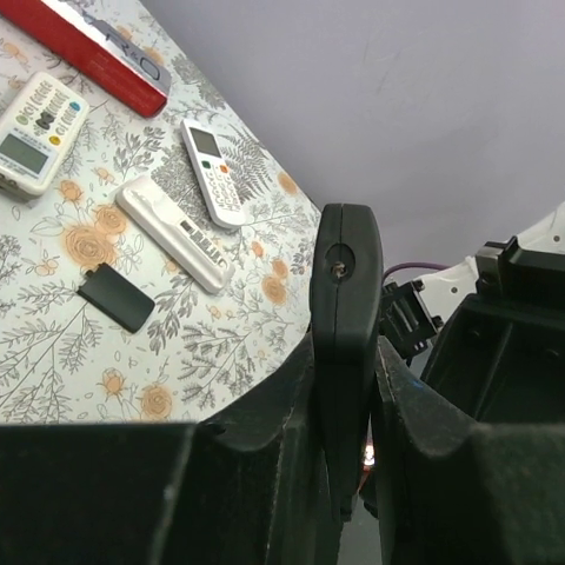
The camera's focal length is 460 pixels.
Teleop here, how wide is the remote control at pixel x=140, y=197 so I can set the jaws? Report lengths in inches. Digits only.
1.6
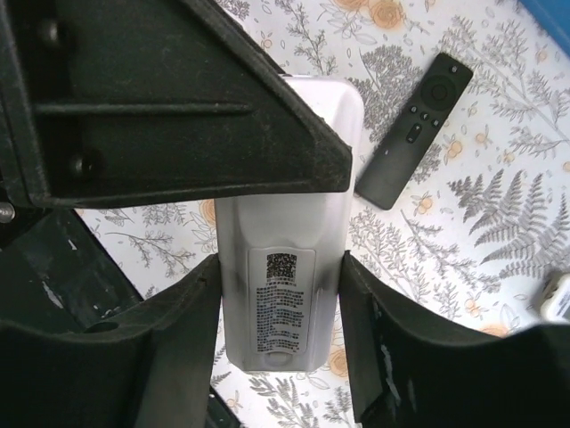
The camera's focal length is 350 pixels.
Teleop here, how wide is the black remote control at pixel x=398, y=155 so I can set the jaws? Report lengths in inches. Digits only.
1.5
